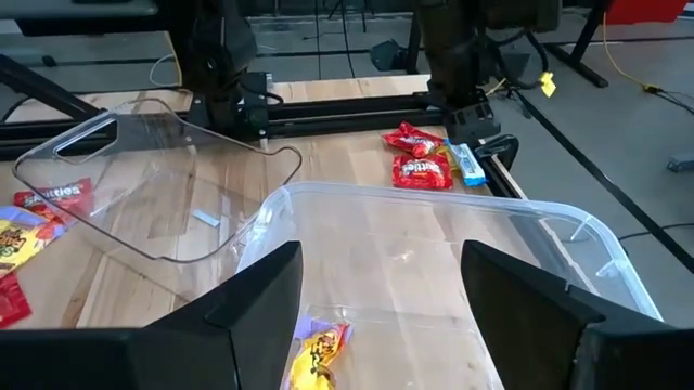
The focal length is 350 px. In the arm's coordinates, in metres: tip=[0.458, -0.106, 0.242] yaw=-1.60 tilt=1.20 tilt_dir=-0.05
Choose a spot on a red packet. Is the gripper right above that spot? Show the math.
Red packet: pixel (15, 310)
Going straight down, the gripper lands: below the image
Gap right in the image ≈ -0.334 m
Gap up in the image ≈ 0.110 m
Image right, in the arm's axes = (cos(yaw), sin(yaw)) = (cos(-1.60), sin(-1.60)) = (-0.029, -1.000)
Image up, in the arm's axes = (-sin(yaw), cos(yaw)) = (1.000, -0.029)
Move = gap right · image right + gap up · image up = -0.334 · (-0.029, -1.000) + 0.110 · (1.000, -0.029) = (0.120, 0.331) m
Target = tip + move = (0.458, -0.106) + (0.120, 0.331) = (0.578, 0.225) m
Distance to move = √(0.120² + 0.331²) = 0.352 m
Lined up (within 0.02 m)? 0.352 ≥ 0.02, so no
